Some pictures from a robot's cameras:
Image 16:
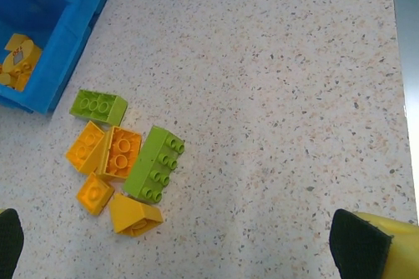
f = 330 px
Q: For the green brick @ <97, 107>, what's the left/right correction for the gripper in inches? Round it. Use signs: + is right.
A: -3
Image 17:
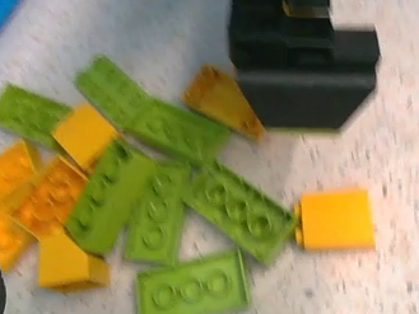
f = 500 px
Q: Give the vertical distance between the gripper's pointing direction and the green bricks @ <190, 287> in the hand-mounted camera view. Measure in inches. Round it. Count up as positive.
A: -6
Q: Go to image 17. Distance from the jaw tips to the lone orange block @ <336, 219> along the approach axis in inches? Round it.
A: 6
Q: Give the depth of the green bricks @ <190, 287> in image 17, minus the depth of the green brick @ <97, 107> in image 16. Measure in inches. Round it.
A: -3
